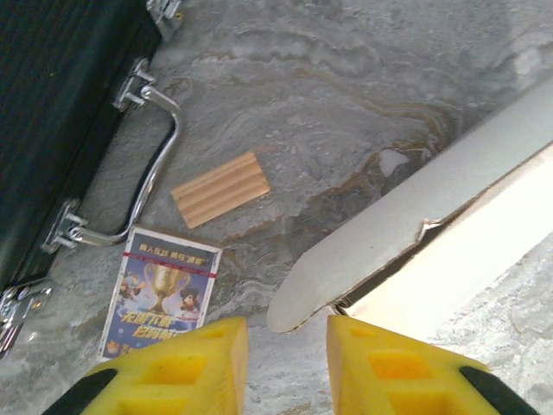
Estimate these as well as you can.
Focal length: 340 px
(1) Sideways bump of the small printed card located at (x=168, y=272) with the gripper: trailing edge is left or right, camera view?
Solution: right
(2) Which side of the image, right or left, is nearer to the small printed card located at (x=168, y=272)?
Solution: left
